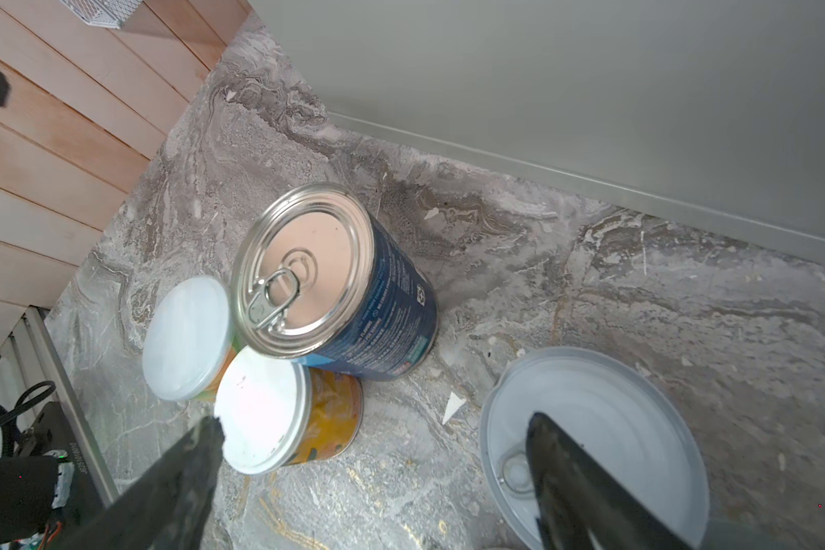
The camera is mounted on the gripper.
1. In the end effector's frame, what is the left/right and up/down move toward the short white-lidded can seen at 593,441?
Right by 8.9 cm, down by 3.9 cm
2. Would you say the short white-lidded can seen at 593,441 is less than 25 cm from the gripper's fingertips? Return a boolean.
True
